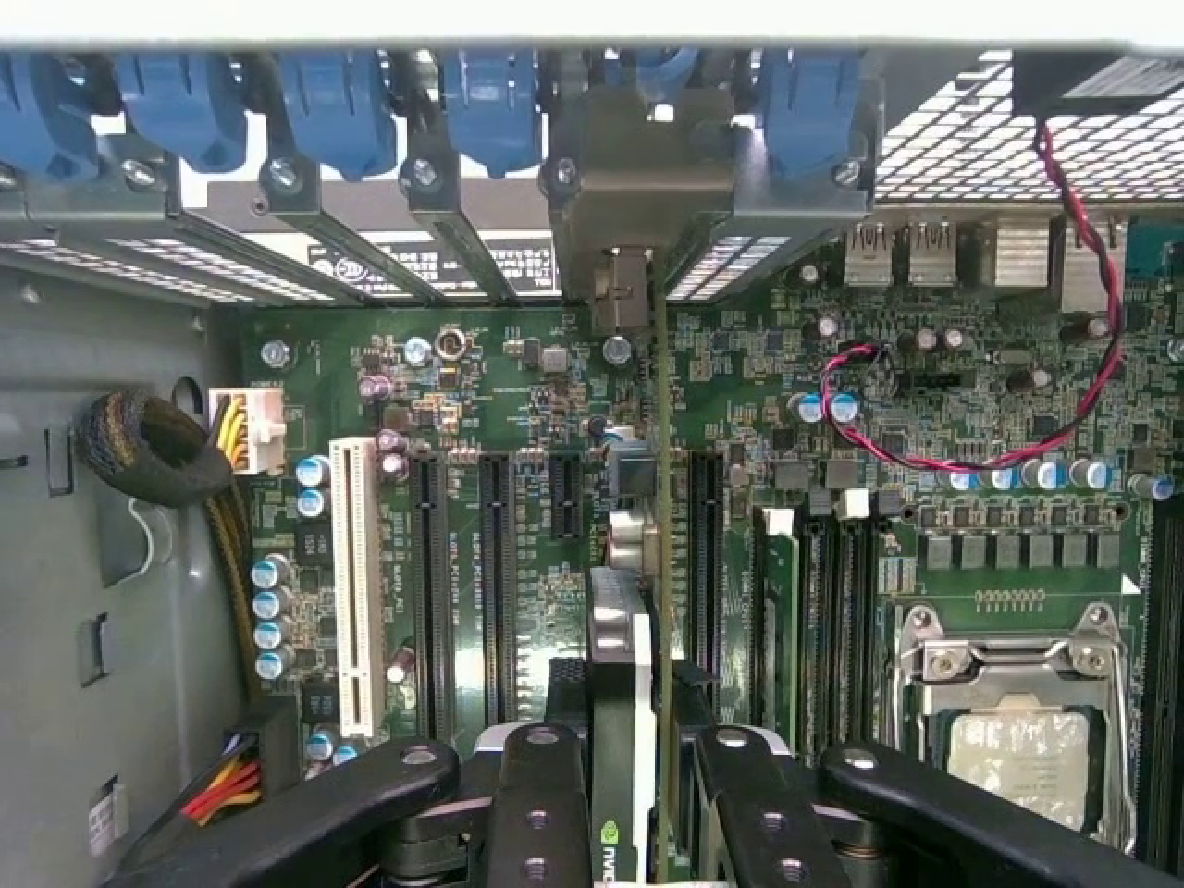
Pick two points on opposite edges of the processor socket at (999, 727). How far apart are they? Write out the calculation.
Real span ≈ 7.4 cm
Edges: (887, 729), (1127, 726)
Span in the image = √((1127 − 887)² + (729 − 726)²) = 240 px
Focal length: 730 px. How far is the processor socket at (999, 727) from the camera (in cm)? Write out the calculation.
Depth = focal length × real span / span in the image = 730 × 7.4 / 240 = 22.5 cm
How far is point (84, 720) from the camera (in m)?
0.156
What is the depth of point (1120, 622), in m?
0.223
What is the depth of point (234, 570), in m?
0.213
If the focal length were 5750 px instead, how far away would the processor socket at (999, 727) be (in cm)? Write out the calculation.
Depth = focal length × real span / span in the image = 5750 × 7.4 / 240 = 177.3 cm
